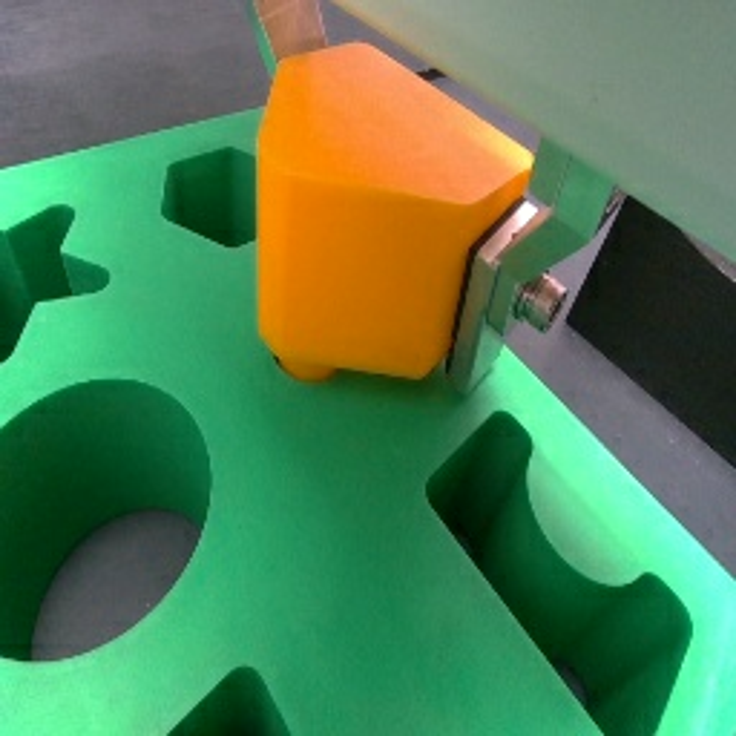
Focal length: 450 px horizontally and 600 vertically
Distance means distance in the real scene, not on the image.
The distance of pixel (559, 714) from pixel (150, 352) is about 13 centimeters.
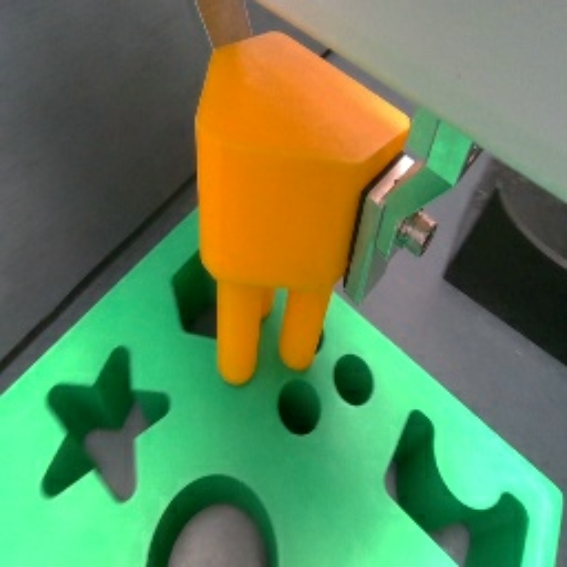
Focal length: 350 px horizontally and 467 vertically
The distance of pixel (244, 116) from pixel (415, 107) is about 36 centimeters.
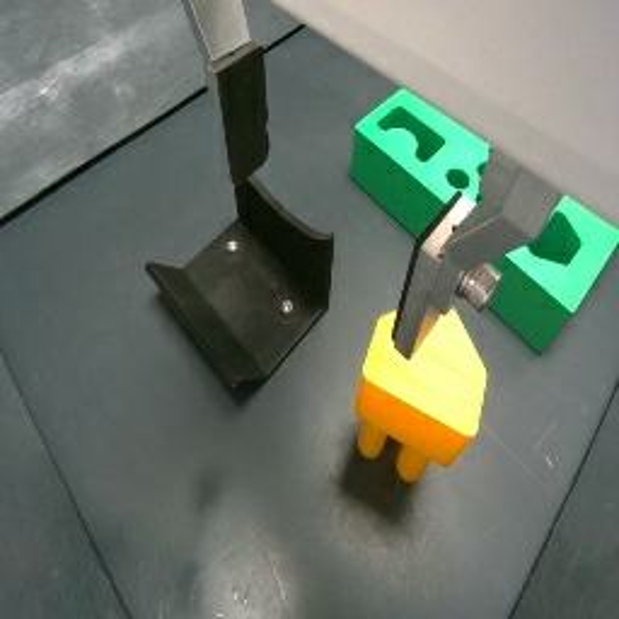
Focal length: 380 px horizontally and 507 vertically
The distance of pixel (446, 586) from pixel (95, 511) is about 25 centimeters.
